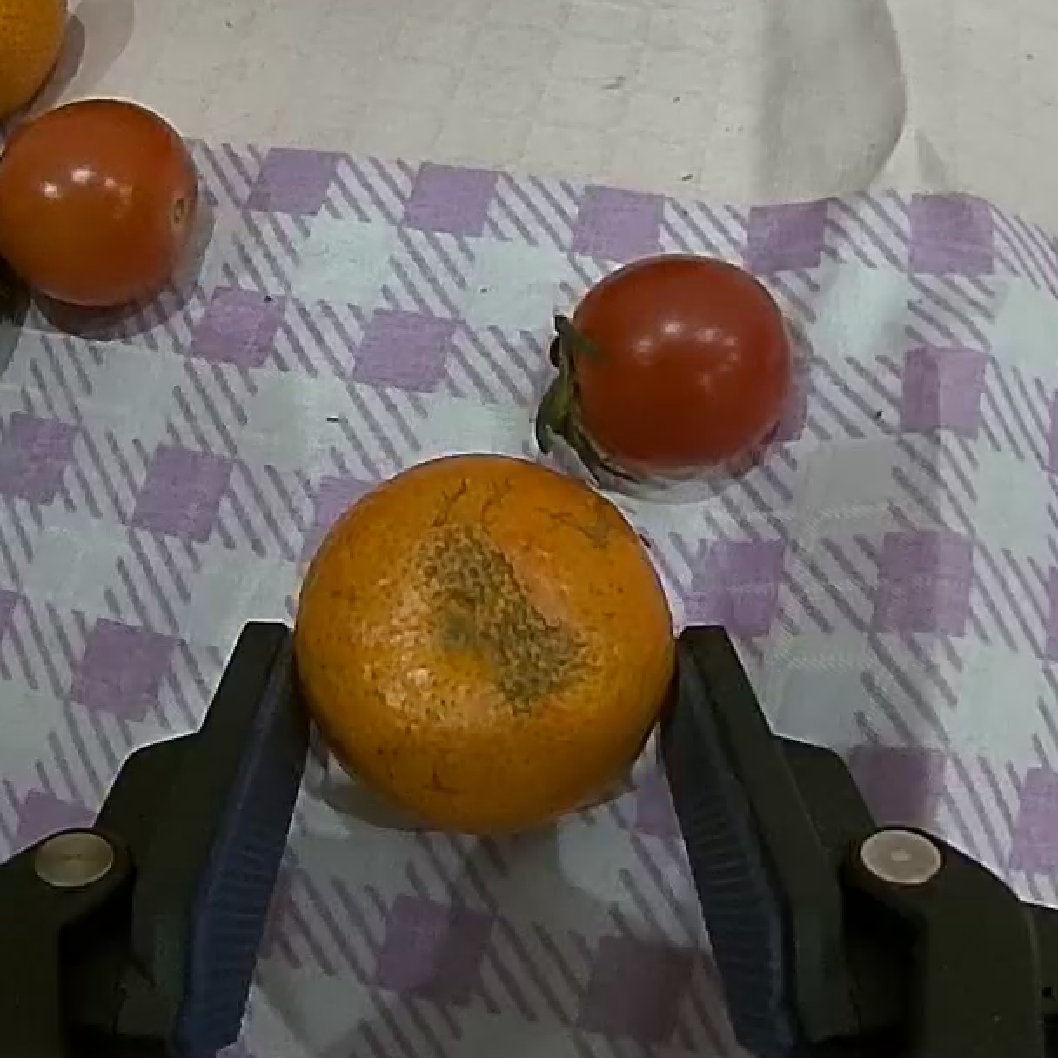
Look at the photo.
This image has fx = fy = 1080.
Horizontal move in the image needed to bring the red tomato at column 96, row 183 to the small orange fruit at column 482, row 615: right.
Toward the small orange fruit at column 482, row 615, the red tomato at column 96, row 183 must move in the image in this vertical direction: down.
